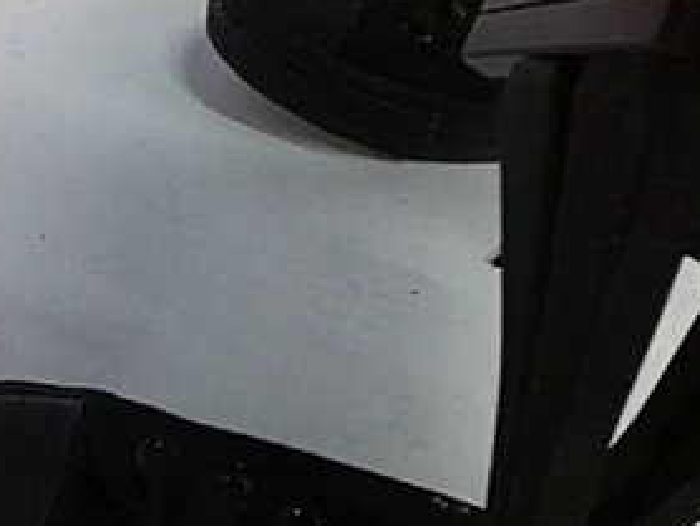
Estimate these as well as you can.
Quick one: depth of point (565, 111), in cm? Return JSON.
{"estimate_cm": 11.3}
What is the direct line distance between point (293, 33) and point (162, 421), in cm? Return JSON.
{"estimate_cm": 13.5}
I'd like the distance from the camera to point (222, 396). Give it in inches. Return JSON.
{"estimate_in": 8.9}
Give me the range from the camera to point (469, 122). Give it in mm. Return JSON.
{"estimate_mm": 269}
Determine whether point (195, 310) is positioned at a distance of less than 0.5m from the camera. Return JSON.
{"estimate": true}
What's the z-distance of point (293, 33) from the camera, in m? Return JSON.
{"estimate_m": 0.260}
